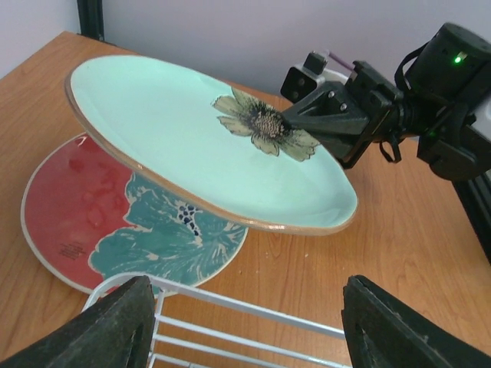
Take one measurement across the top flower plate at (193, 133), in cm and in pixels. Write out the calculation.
Actual span ≈ 17.7 cm
Edge pixels: (71, 74), (353, 215)
Apparent span = sqrt((353 - 71)^2 + (215 - 74)^2) = 315 px
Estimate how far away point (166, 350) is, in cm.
24.6
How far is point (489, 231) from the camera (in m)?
0.459
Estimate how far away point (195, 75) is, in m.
0.266
